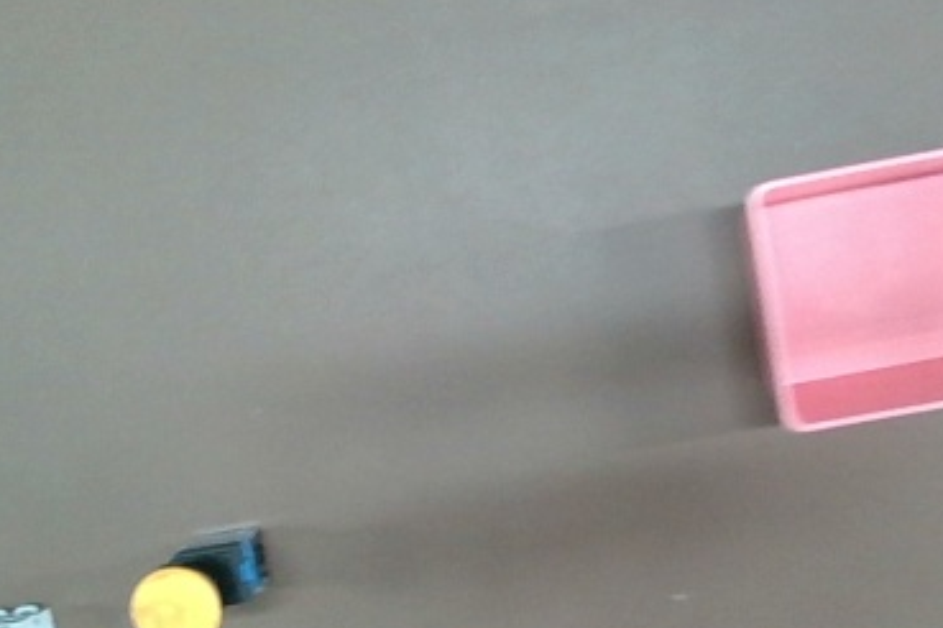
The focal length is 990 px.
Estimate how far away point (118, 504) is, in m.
0.509
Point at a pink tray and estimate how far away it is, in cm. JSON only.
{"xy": [934, 279], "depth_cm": 48.8}
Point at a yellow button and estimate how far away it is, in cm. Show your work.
Pixel: (177, 603)
Endpoints: (131, 610), (221, 610)
Size in the image = 221 - 131 = 90 px
Physical size ≈ 4.0 cm
Distance = focal length × physical size / size in the image = 990 × 4.0 / 90 = 44.0 cm
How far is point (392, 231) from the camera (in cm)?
48.9
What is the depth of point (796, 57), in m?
0.477
